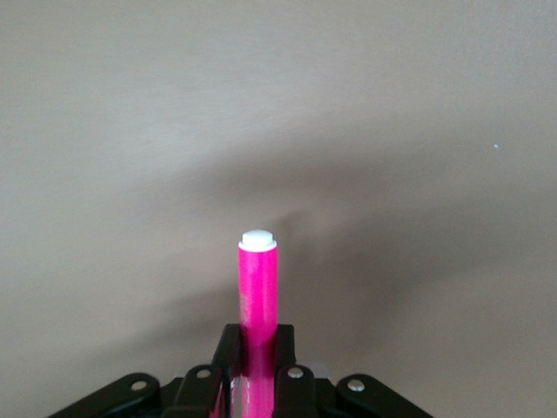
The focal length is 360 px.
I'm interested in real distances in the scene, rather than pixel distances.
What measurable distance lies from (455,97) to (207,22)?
13.4 centimetres

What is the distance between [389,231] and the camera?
0.664ft

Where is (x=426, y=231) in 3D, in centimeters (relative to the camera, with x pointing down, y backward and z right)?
(1.3, -20.3, 8.4)

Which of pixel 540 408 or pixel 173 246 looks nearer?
pixel 173 246

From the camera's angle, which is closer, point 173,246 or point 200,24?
point 200,24

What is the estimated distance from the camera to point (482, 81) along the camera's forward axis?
0.19 meters

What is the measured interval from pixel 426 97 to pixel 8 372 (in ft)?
0.93

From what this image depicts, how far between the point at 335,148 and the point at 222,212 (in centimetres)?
7.1

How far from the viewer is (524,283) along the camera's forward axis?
21.0cm

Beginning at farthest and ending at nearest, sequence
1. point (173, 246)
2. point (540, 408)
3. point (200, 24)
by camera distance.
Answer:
point (540, 408), point (173, 246), point (200, 24)

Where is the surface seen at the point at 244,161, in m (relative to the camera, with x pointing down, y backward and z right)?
(-0.026, -0.193, -0.018)

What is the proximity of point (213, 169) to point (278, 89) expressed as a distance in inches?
2.11

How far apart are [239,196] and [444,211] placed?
114mm

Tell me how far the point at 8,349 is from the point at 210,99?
18.6 centimetres

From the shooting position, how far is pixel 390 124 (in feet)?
0.63

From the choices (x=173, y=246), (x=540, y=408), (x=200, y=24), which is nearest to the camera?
(x=200, y=24)

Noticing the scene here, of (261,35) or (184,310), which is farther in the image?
(184,310)

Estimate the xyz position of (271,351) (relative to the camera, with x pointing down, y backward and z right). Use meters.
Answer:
(0.060, -0.150, -0.003)

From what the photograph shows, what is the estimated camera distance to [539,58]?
0.614 feet

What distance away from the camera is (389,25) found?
0.598 ft

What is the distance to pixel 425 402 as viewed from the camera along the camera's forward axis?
0.22 meters

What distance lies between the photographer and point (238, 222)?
7.84 inches

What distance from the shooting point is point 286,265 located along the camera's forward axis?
204 millimetres
